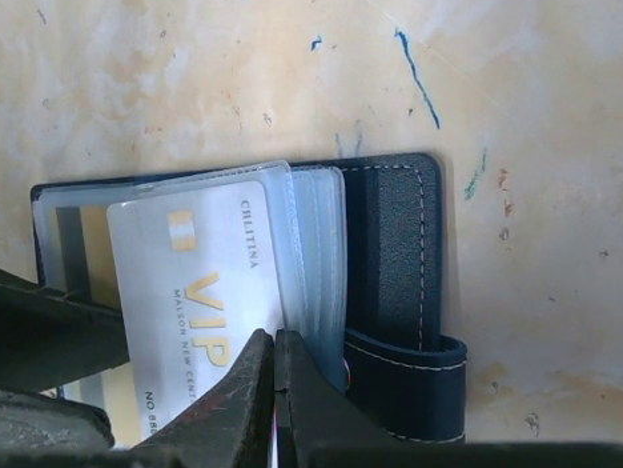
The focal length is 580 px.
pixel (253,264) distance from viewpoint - 15.1 cm
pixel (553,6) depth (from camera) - 11.4 cm
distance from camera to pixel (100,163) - 20.0 cm
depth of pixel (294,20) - 14.8 cm
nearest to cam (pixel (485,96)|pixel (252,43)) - Pixel (485,96)
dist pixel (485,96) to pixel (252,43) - 6.6 cm
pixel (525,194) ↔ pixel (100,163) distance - 14.3 cm
